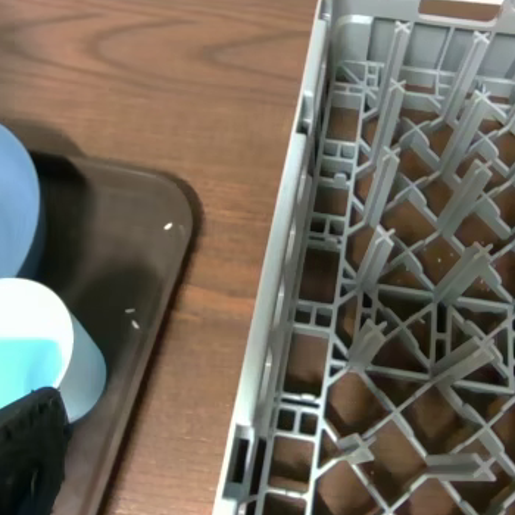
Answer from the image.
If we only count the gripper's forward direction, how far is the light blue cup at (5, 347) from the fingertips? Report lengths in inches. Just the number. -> 5.8
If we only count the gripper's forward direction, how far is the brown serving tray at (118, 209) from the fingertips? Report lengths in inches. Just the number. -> 10.7
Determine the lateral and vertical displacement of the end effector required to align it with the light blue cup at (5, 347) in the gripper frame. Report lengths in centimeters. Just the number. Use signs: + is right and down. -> (-16.4, 9.0)
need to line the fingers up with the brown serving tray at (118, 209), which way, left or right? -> left
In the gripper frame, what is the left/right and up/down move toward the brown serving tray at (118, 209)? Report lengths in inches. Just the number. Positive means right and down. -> (-5.3, 2.0)
